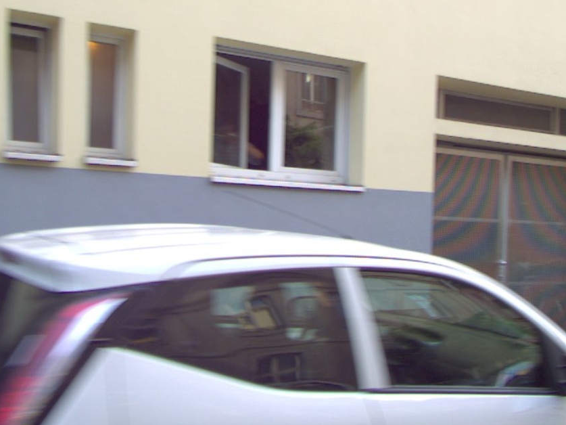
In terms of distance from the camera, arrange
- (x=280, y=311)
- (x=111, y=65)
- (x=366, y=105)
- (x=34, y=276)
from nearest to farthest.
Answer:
(x=34, y=276), (x=280, y=311), (x=111, y=65), (x=366, y=105)

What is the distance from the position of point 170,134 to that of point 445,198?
3.55 metres

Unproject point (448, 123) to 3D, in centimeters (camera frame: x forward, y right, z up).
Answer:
(723, 169, 88)

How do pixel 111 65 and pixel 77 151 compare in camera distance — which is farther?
pixel 111 65

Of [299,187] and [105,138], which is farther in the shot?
[299,187]

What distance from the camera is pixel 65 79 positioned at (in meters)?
4.97

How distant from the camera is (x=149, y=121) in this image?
5.34 meters

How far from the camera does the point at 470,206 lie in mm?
7887

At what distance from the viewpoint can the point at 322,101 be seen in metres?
7.06

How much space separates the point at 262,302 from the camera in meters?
2.03

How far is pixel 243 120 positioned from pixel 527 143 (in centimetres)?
340

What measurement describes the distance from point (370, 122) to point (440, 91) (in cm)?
157

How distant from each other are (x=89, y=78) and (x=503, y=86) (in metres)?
4.61

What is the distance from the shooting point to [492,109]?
27.3 ft

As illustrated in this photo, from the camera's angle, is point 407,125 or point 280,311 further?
point 407,125

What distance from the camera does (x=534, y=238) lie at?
336 inches

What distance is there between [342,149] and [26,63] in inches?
123

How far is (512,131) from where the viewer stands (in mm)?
7780

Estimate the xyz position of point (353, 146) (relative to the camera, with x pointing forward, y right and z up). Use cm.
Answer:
(665, 66, 62)

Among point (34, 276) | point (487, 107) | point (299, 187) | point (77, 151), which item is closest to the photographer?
point (34, 276)

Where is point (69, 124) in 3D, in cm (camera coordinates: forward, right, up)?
(498, -165, 65)

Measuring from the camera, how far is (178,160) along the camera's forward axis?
5.47m

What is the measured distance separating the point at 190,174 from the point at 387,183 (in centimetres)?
215
